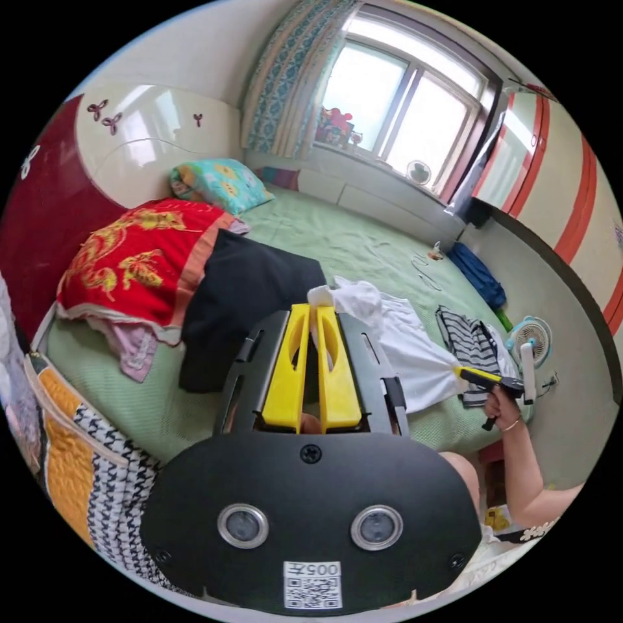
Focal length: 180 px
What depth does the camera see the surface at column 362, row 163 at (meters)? 1.304
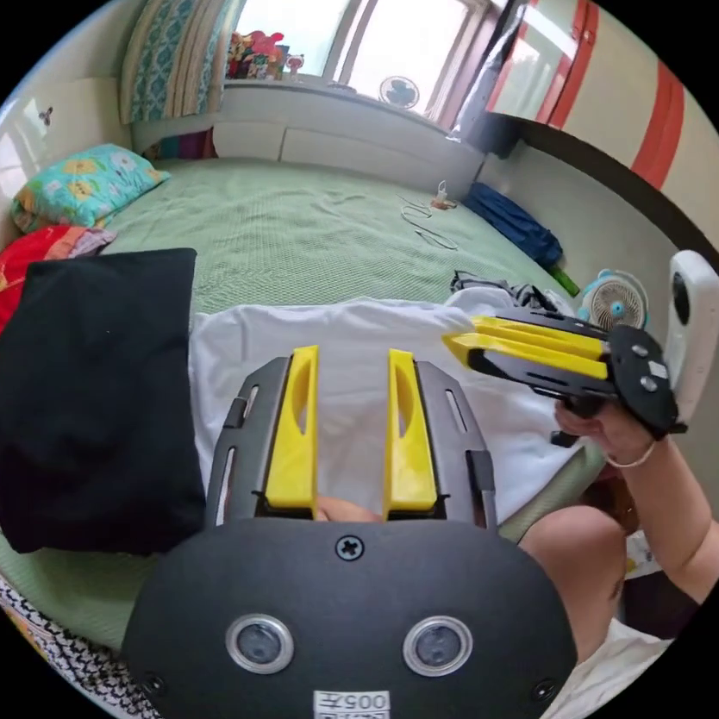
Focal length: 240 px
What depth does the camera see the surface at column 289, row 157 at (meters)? 1.175
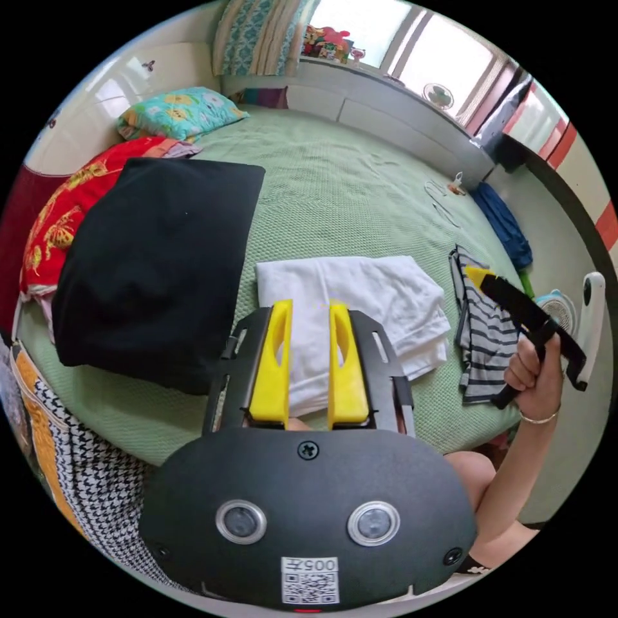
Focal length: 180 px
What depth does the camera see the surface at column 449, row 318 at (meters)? 0.379
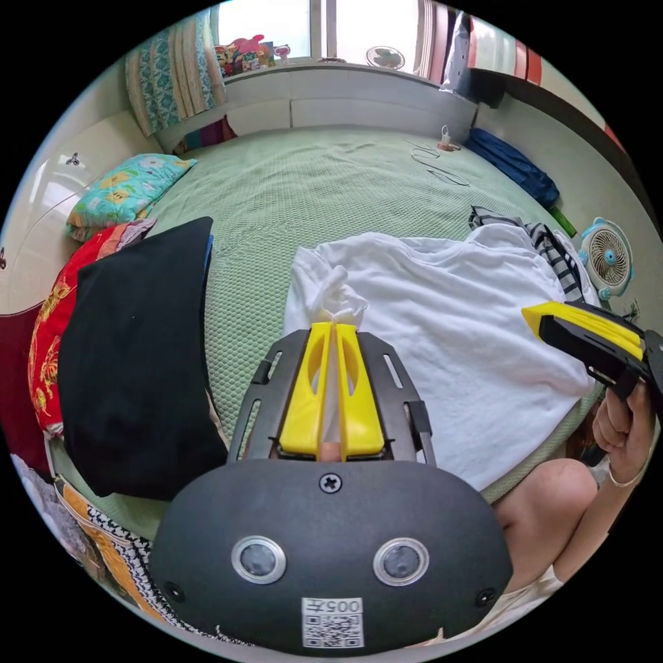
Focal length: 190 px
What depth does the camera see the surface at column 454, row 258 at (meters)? 0.296
